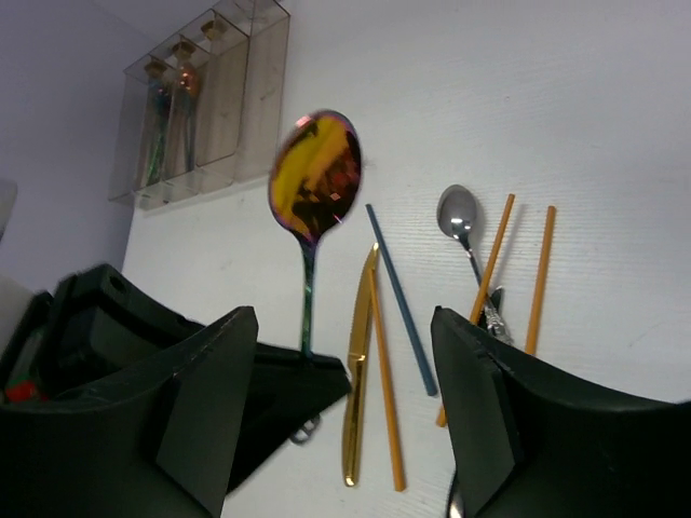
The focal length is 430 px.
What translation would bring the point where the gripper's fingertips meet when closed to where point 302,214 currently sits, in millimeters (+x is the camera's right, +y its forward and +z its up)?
(-14, 2, 36)

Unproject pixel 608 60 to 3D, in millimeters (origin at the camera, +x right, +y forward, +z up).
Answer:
(196, 309, 144)

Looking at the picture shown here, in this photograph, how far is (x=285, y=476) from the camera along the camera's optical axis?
414mm

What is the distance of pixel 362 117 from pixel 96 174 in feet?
1.617

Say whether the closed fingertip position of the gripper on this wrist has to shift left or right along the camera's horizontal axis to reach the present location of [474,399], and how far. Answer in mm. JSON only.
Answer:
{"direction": "right", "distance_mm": 31}

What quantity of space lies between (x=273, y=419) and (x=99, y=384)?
126 millimetres

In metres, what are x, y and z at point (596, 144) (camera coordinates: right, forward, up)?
(0.183, 0.303, 0.082)

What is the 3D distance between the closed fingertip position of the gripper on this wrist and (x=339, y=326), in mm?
265

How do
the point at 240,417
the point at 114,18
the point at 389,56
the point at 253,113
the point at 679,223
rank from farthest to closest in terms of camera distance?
the point at 114,18
the point at 253,113
the point at 389,56
the point at 679,223
the point at 240,417

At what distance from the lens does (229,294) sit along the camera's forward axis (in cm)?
52.0

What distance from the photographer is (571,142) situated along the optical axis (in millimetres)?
313

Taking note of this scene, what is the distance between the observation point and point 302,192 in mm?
148

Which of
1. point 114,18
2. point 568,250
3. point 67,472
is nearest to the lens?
point 67,472

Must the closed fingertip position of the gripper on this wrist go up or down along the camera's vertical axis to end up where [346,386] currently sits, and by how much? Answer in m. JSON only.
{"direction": "down", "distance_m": 0.043}

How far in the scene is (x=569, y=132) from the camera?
0.316 meters

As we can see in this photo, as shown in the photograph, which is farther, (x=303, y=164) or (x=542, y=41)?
(x=542, y=41)

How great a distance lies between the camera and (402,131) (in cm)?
41.0

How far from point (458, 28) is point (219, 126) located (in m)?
0.354

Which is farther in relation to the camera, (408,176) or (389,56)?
(389,56)

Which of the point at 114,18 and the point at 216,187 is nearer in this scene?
the point at 216,187

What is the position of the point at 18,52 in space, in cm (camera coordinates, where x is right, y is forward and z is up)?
(-46.7, 60.9, 29.7)

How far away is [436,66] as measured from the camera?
15.79 inches

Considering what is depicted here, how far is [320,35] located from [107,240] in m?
0.482

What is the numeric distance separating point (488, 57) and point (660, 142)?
15.7 cm

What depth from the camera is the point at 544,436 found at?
0.063m

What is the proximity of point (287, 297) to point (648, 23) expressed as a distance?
0.382 meters

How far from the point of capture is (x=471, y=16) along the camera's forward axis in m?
0.389
